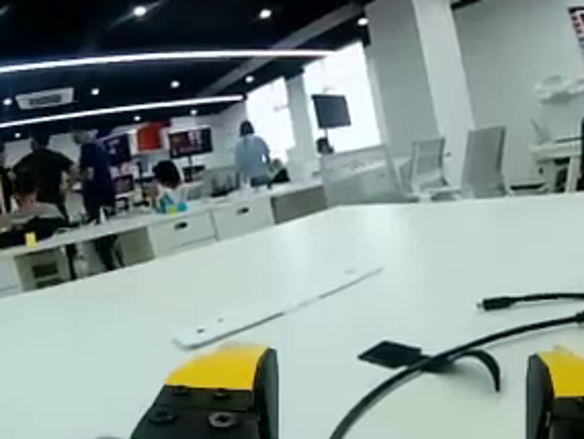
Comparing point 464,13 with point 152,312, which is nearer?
point 152,312

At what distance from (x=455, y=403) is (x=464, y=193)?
2.22 m

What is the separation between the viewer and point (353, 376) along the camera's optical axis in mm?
322

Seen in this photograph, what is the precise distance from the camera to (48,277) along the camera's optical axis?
300.5 centimetres

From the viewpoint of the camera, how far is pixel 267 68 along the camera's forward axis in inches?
232.65

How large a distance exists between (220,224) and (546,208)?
1.99 m

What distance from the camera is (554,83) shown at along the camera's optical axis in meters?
1.95

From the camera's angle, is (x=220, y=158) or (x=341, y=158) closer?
(x=341, y=158)

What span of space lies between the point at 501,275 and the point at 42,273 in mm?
3378

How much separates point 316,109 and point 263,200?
1717 millimetres

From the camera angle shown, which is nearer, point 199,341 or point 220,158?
point 199,341

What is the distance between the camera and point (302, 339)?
1.374 feet

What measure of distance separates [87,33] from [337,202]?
3.78 m

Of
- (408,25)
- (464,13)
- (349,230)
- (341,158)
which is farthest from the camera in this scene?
(464,13)

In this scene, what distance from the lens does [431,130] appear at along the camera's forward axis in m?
4.10

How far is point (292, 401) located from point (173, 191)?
11.008 feet

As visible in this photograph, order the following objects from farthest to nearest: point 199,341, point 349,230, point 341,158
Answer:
1. point 341,158
2. point 349,230
3. point 199,341

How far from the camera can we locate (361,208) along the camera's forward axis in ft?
3.98

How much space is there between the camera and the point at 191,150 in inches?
213.12

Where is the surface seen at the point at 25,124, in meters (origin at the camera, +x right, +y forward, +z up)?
(-4.140, 5.566, 1.183)

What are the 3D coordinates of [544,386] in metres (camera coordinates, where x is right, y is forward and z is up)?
(0.060, 0.091, -0.045)

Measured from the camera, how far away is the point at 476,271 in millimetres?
476

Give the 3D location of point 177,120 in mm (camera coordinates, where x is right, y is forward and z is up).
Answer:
(-1797, 6358, 1435)
